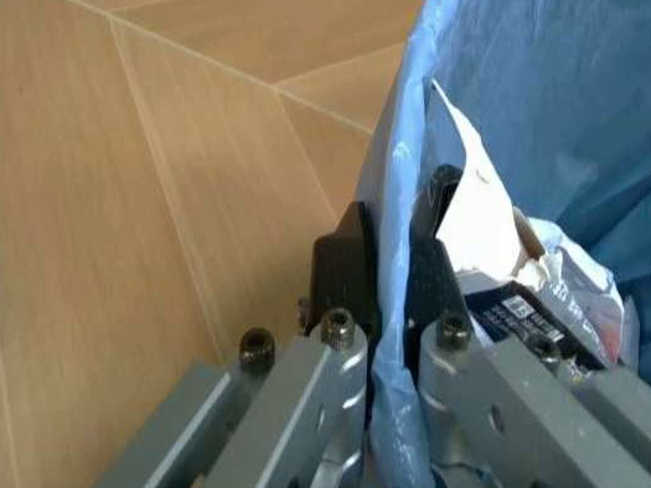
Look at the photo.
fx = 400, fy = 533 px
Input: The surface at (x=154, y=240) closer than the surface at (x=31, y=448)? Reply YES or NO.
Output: NO.
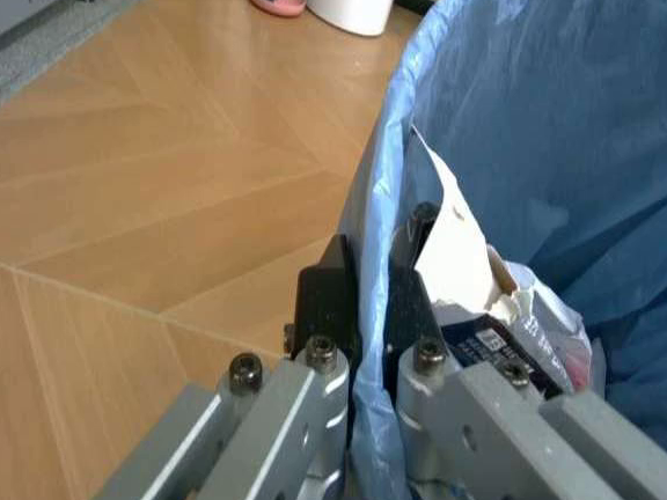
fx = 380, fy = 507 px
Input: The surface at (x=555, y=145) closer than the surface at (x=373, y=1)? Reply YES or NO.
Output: YES.
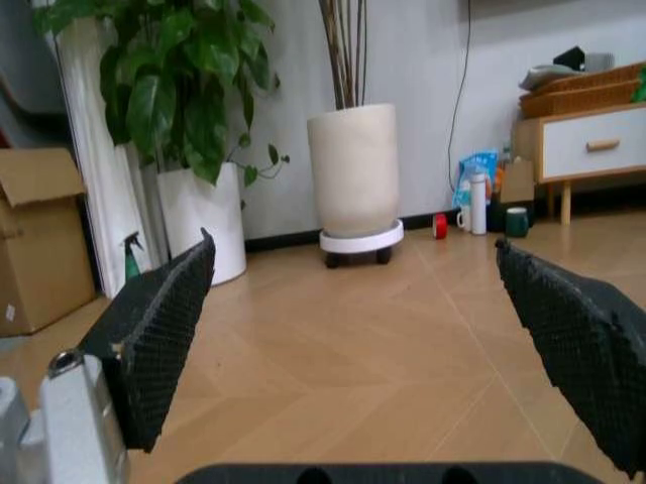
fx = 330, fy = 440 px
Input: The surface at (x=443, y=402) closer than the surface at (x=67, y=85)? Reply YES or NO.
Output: YES.
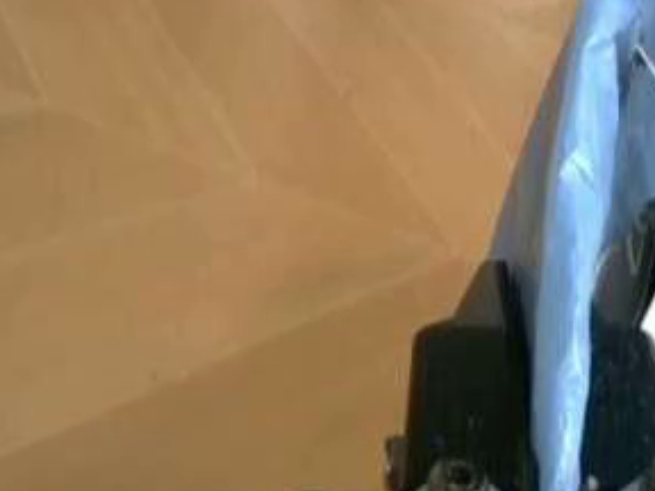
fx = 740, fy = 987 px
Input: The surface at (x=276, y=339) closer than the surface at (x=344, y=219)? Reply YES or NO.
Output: YES.
